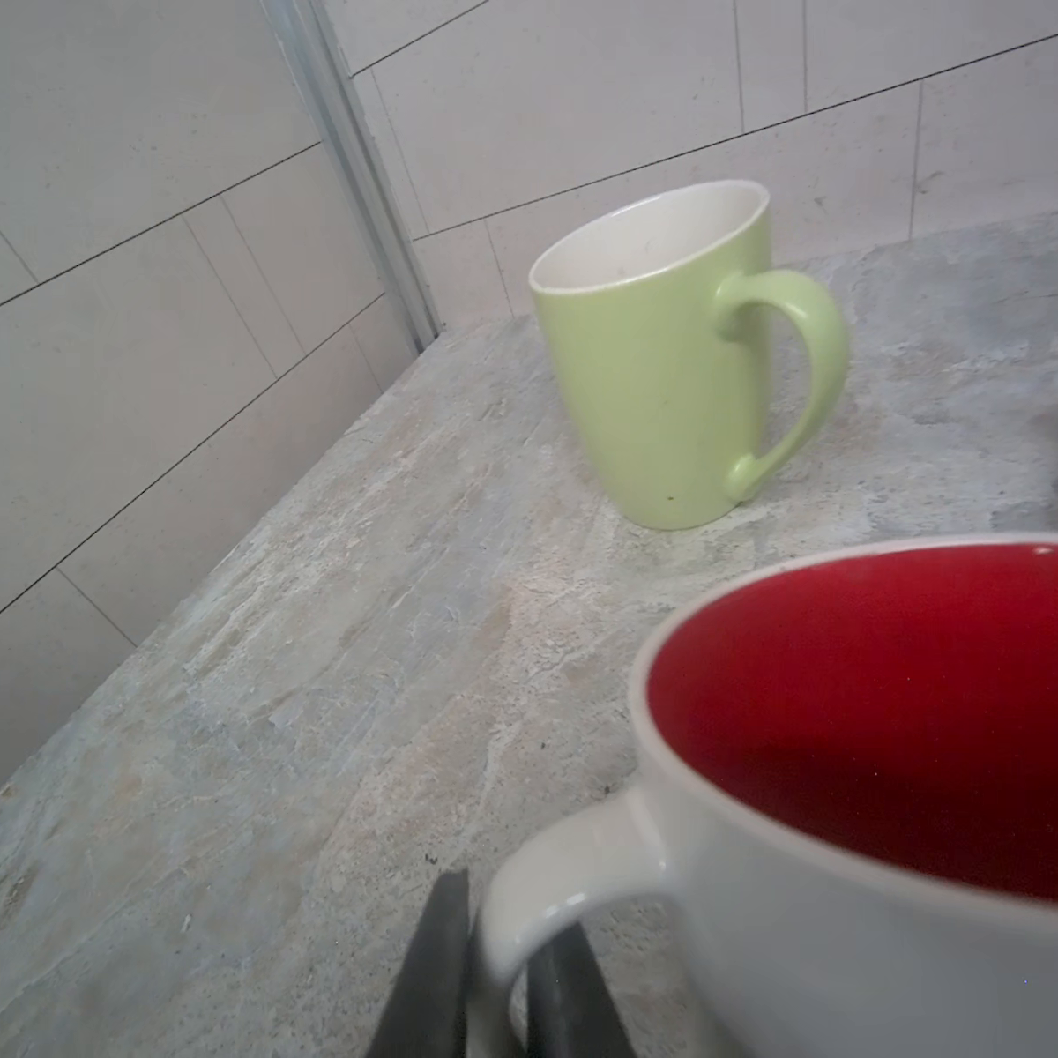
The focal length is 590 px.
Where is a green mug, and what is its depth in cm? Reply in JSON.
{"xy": [655, 284], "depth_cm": 18.0}
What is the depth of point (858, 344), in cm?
29.3
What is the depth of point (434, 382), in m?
0.476
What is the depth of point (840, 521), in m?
0.217
